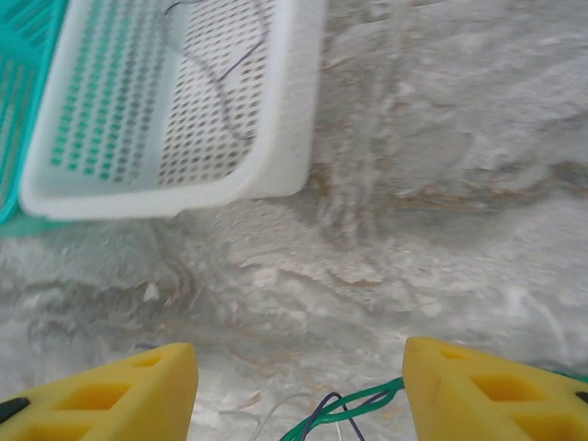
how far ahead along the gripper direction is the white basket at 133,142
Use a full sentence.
In the pointing direction, the distance still to close between the jaws and the white basket at 133,142 is 0.284 m.
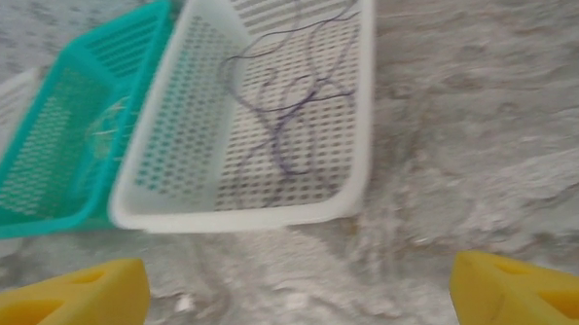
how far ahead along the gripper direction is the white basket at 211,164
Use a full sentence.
In the pointing direction, the distance still to close between the jaws and the white basket at 211,164 is 0.336 m.
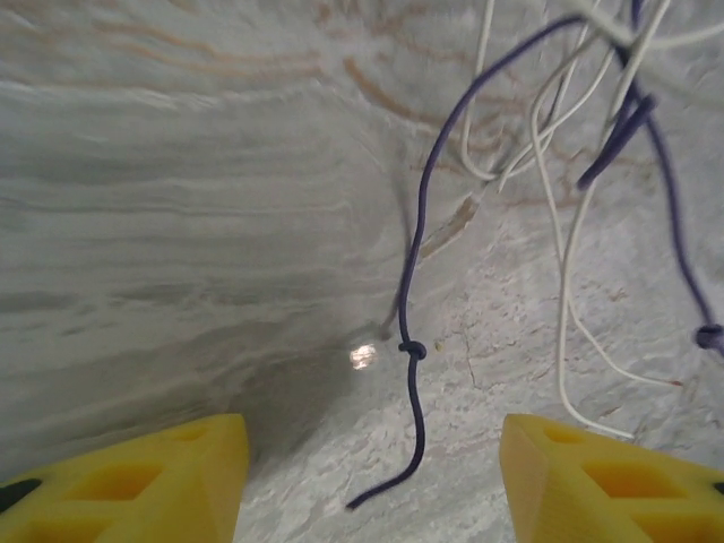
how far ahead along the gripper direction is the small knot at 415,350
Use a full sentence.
In the pointing direction, the distance still to close between the jaws and the small knot at 415,350 is 0.029 m.
